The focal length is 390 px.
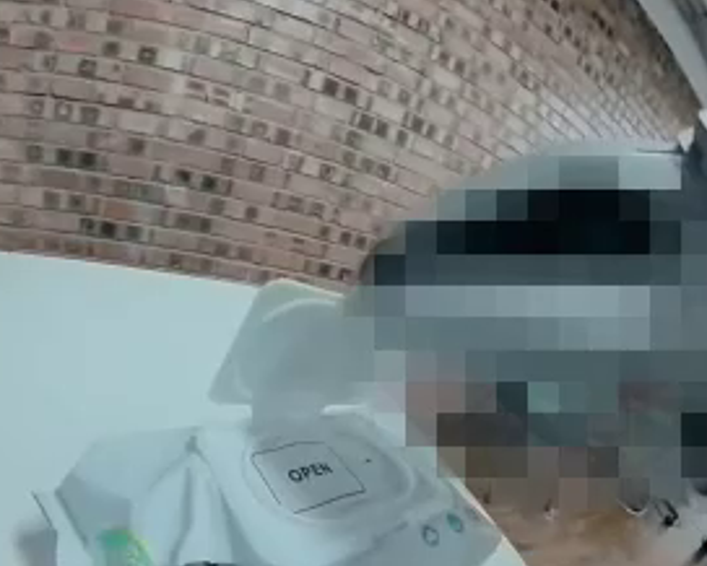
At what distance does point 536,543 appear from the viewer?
1.483 metres

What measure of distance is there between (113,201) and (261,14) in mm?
658

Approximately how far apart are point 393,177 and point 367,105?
9.76 inches

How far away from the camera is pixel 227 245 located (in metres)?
1.167

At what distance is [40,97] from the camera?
0.777 meters

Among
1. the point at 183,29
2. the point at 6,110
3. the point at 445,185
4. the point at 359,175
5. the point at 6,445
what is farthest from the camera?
the point at 445,185

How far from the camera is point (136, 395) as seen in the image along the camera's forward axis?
0.792 feet

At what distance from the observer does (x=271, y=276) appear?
1.274 m

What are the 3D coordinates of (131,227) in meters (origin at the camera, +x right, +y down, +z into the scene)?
(-0.607, -0.184, 1.001)

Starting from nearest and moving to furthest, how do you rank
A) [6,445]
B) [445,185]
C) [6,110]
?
[6,445], [6,110], [445,185]

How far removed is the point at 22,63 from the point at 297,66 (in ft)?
2.400

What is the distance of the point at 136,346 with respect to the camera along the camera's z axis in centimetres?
30.2

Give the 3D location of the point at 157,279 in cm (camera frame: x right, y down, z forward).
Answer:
(-25.0, -1.3, 47.1)

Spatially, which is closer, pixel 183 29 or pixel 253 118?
pixel 183 29

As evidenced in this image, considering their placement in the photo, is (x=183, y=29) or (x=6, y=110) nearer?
(x=6, y=110)

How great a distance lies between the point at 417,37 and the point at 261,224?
30.64 inches

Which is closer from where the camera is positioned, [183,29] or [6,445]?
[6,445]

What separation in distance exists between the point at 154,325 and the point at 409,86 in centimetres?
121.4

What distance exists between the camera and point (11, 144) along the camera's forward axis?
765mm

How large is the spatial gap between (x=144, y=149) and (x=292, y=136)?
0.424 meters

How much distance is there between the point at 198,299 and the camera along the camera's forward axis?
1.498 feet

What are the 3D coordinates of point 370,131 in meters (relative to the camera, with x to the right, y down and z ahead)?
(0.066, -0.473, 1.277)

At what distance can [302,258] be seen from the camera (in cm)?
130.7
